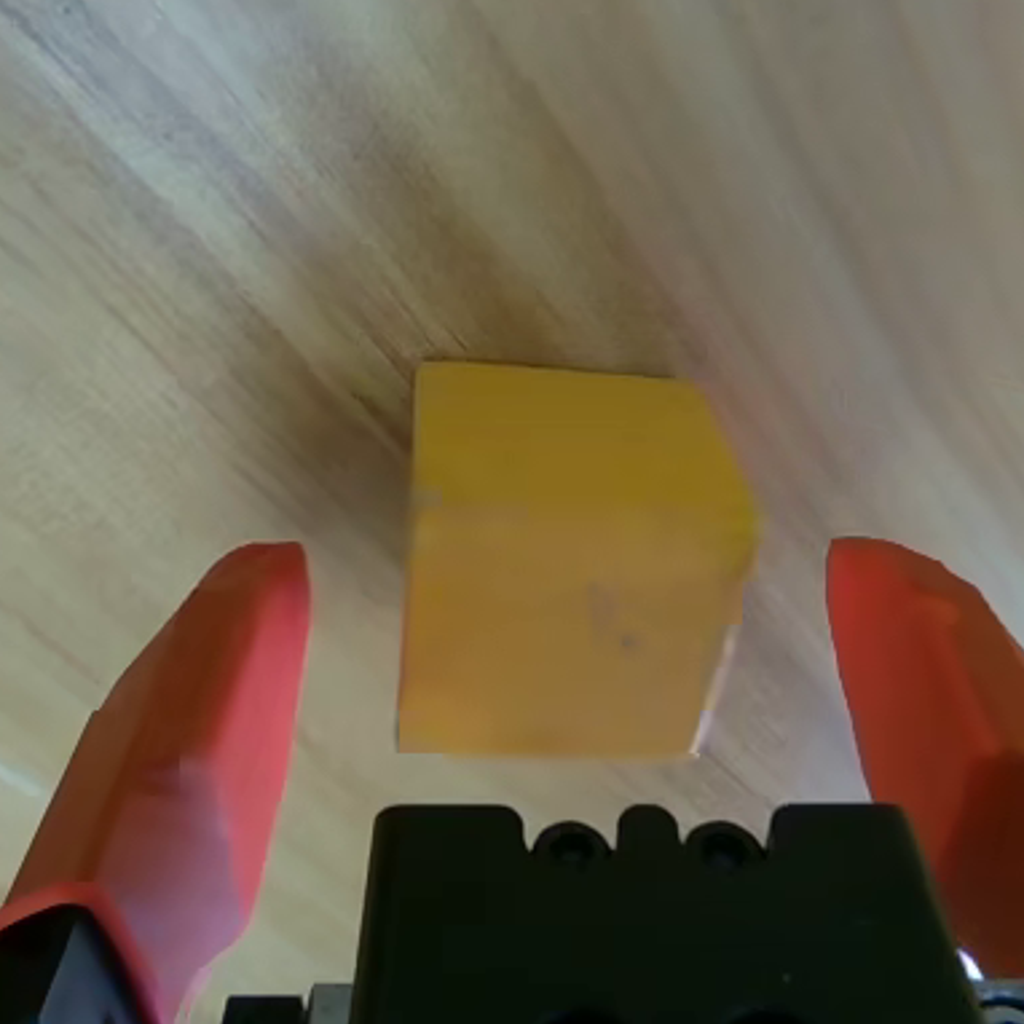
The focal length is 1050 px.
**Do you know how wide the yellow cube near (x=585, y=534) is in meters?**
0.039 metres

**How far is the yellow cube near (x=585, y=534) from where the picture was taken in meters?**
0.119 metres

